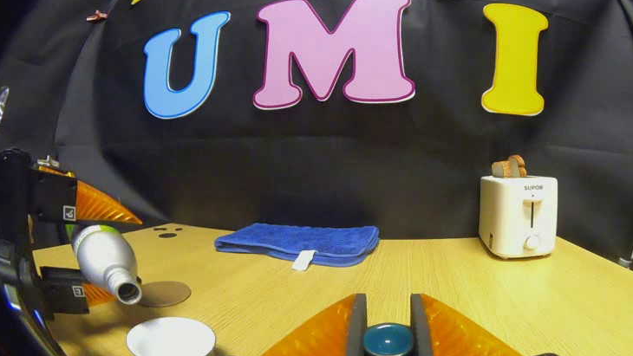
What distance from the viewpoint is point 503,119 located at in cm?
52.1

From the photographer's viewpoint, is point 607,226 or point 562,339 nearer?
point 562,339

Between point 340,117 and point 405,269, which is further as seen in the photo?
point 340,117

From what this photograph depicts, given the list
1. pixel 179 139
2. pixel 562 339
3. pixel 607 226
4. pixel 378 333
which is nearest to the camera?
pixel 378 333

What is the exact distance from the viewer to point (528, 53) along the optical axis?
42.8 cm

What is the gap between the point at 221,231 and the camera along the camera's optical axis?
81.2 cm

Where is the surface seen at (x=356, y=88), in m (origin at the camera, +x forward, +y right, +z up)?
(0.601, 0.084, 0.231)

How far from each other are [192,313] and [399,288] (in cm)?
30.6

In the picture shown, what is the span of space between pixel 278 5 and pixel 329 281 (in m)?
0.728

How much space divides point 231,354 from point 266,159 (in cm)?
55.3

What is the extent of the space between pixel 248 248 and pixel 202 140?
1.187 feet

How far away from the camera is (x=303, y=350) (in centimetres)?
8.8

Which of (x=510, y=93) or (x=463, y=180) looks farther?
(x=463, y=180)

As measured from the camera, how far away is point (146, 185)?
33.36 inches

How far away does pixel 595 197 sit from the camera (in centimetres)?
39.8

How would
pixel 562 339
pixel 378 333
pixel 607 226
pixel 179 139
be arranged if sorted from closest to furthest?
pixel 378 333 < pixel 562 339 < pixel 607 226 < pixel 179 139

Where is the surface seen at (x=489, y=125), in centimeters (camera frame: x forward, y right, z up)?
(53.6, 38.9, 14.2)

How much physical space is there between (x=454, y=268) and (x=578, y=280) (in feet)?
0.740

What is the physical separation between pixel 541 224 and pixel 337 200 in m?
0.473

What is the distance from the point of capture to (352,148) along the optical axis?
0.649 m

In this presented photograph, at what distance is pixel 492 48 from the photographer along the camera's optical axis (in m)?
0.467

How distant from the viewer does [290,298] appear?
0.377m

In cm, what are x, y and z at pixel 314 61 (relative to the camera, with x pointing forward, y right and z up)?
(60.9, -1.8, 30.9)
